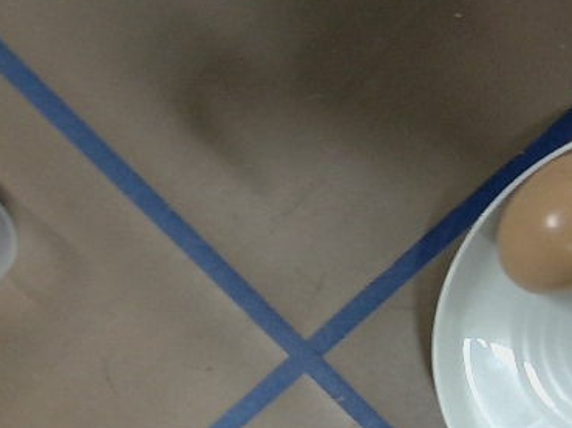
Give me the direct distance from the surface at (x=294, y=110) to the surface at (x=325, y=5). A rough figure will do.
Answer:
4 cm.
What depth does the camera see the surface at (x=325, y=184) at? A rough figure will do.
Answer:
28 cm.
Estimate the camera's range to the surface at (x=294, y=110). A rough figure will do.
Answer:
28 cm.
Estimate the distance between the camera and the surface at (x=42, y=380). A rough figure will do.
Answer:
31 cm.
